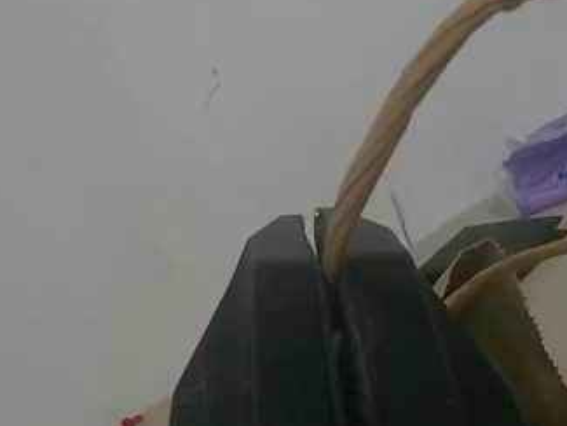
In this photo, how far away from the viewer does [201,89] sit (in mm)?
686

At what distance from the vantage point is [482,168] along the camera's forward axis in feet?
2.627

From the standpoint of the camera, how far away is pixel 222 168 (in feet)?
2.254

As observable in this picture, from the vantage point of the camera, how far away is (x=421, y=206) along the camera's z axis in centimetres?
76.8

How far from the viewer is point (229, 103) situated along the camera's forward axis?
696 mm

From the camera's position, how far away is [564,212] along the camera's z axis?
25.70 inches

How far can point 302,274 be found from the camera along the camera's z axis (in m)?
0.072

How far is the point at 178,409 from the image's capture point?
0.066 m
